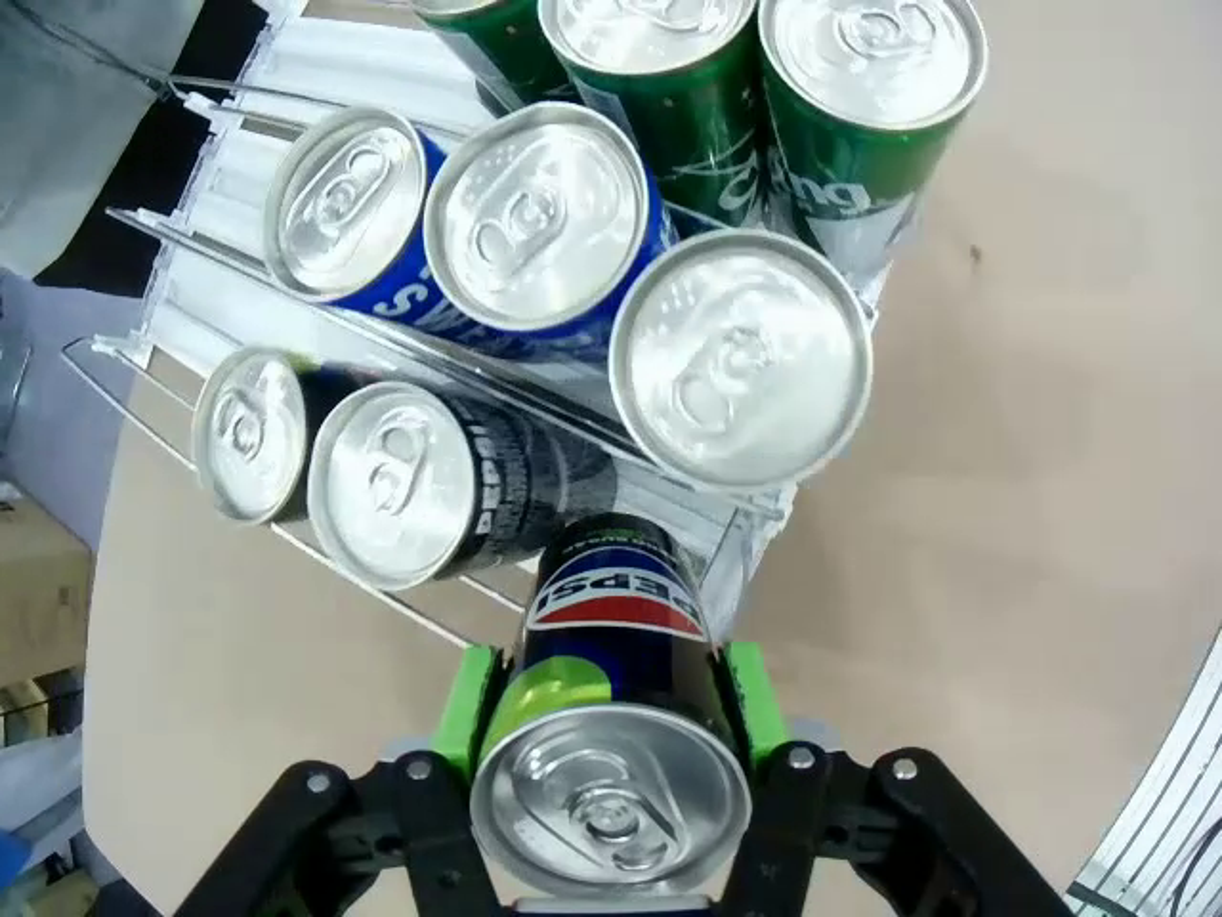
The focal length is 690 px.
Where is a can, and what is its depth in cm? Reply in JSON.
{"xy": [608, 788], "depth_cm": 10.7}
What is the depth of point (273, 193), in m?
0.16
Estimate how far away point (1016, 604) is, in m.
0.25
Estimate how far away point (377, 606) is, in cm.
31.3
